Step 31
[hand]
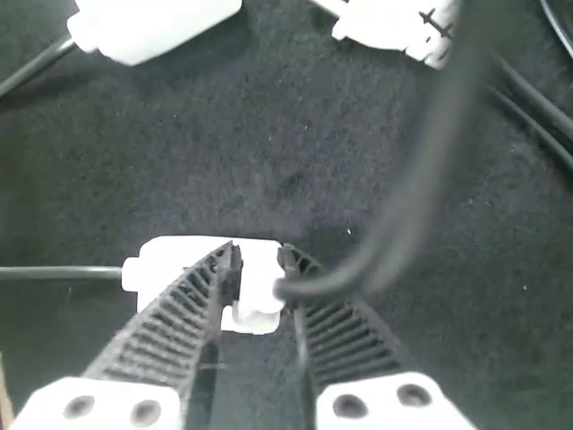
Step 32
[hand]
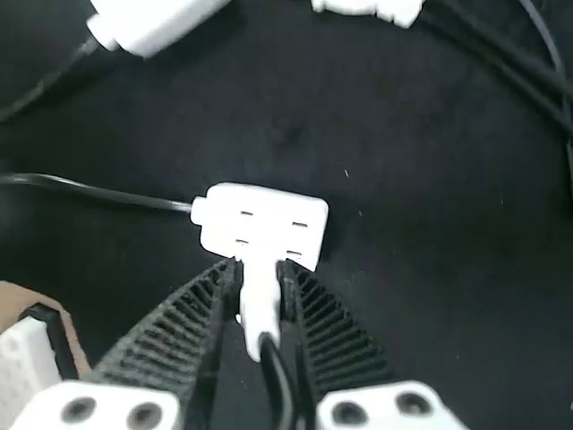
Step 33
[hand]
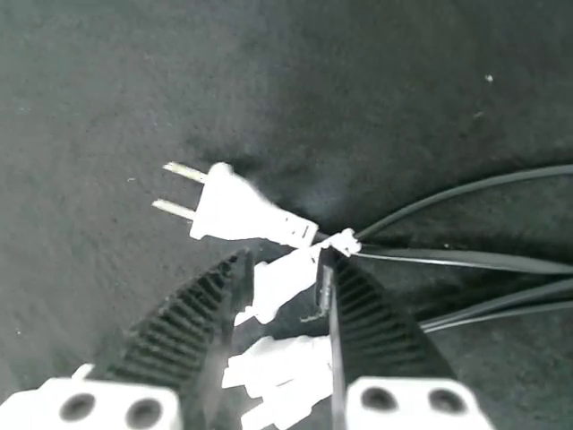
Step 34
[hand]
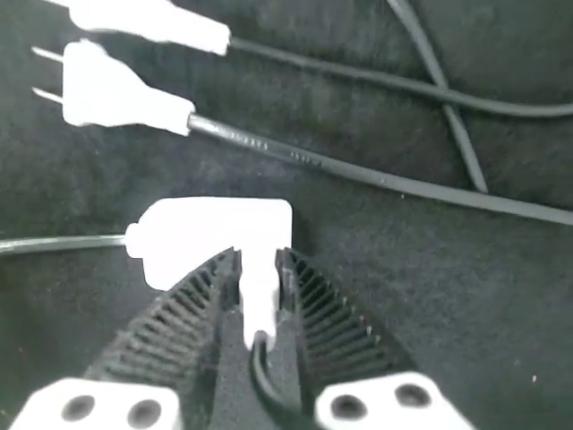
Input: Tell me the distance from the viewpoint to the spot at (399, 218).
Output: Around 14.0 cm.
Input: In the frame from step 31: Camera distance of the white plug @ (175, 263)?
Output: Around 13.8 cm.
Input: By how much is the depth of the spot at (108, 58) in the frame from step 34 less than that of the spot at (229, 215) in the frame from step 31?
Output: 2.2 cm.
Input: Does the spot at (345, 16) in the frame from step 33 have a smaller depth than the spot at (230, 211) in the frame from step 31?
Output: Yes.
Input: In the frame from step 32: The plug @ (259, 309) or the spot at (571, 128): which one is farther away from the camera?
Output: The spot at (571, 128).
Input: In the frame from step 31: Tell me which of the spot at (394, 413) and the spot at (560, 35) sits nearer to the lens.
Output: The spot at (394, 413).
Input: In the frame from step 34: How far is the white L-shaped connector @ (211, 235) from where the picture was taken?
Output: Around 13.6 cm.
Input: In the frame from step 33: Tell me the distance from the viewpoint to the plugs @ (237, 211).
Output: Around 13.4 cm.
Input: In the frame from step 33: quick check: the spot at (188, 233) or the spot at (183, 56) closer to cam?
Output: The spot at (183, 56).
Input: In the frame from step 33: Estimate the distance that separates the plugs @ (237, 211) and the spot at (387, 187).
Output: Around 4.8 cm.
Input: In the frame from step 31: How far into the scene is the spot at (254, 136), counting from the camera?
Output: Around 13.9 cm.
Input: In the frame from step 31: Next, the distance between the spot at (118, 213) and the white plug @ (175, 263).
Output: Around 3.1 cm.
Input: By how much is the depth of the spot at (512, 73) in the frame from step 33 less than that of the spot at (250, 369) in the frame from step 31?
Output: 4.6 cm.
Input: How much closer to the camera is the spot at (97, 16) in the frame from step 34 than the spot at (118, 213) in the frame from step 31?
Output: 3.4 cm.
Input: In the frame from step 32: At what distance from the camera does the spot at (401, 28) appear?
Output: Around 15.6 cm.
